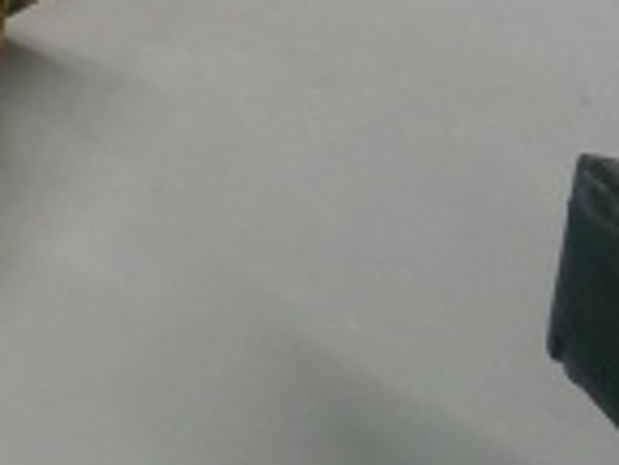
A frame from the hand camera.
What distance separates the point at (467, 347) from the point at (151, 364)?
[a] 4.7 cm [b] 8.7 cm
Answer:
[a] 4.7 cm
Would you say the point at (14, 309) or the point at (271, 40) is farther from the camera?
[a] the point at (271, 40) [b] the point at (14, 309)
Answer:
[a] the point at (271, 40)
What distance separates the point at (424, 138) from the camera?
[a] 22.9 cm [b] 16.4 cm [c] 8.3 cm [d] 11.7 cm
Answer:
[b] 16.4 cm
